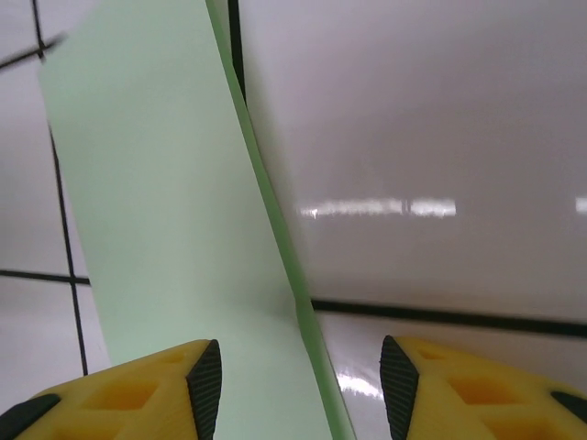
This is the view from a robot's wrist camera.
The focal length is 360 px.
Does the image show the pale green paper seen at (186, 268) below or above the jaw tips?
above
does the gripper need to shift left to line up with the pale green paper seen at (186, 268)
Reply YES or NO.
YES
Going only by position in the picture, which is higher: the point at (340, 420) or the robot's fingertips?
the robot's fingertips
